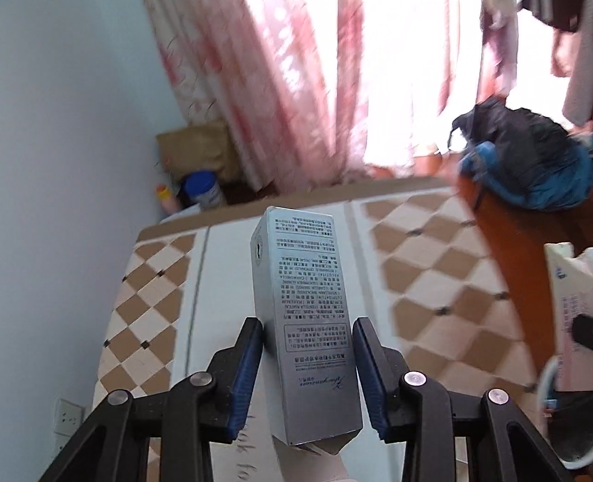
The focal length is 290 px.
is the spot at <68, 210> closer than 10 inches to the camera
No
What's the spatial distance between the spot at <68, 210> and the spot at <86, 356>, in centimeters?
39.3 centimeters
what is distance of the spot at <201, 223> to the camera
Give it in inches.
18.2 inches
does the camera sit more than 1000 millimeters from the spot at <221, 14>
No
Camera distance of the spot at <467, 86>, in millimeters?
840 millimeters
